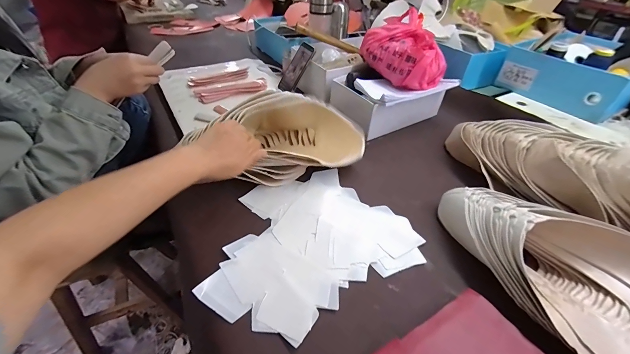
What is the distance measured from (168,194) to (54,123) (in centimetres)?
29.6

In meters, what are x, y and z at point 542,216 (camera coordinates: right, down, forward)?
(0.298, 0.052, 0.366)

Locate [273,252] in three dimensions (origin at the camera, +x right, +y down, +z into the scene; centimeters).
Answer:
(-6.1, 11.1, 41.1)

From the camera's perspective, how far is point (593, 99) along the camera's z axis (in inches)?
22.98

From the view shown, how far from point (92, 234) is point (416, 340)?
366 millimetres

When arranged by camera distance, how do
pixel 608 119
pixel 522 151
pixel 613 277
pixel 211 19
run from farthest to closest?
pixel 211 19 → pixel 608 119 → pixel 522 151 → pixel 613 277

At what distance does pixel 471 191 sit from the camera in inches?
17.22

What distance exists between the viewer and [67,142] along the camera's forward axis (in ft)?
1.573

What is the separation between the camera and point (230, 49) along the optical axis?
41.06 inches

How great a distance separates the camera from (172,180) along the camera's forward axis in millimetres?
359

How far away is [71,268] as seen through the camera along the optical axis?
277mm

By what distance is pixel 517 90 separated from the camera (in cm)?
69.0

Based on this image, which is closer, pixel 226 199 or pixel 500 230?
pixel 500 230

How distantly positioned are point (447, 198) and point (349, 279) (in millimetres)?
216

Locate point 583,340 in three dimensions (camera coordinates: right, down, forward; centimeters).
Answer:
(28.8, 17.5, 30.0)

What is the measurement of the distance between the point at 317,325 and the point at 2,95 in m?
0.580

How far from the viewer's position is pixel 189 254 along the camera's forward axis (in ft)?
1.432

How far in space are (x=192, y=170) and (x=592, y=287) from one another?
0.546 metres

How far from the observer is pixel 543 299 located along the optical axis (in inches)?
12.32

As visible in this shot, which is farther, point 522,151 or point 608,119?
point 608,119

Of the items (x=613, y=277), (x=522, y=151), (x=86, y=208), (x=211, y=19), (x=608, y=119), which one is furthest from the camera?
(x=211, y=19)

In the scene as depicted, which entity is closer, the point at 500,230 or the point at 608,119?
the point at 500,230

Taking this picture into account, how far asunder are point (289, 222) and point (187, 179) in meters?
0.168
